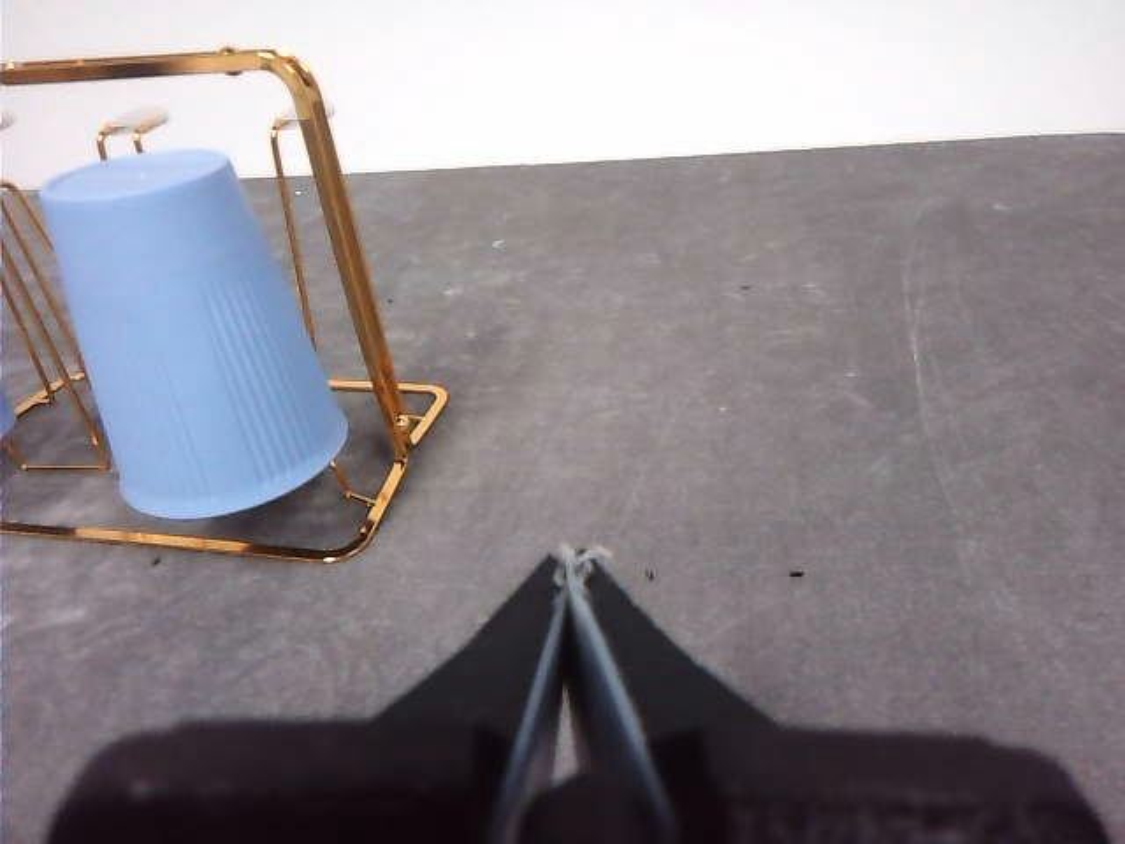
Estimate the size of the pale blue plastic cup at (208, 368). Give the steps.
True size: about 11.9 cm
Edge pixels: (147, 154), (248, 507)
Apparent size = sqrt((248 - 147)^2 + (507 - 154)^2) = 367 px
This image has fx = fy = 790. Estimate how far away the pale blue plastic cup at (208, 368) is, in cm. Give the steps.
Distance = focal length * true size / apparent size = 790 * 11.9 / 367 = 25.6 cm
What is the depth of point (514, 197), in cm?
65.4
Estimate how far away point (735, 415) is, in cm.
36.9
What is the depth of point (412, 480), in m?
0.347
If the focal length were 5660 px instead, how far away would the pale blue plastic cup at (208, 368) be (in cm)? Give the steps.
Distance = focal length * true size / apparent size = 5660 * 11.9 / 367 = 183.5 cm
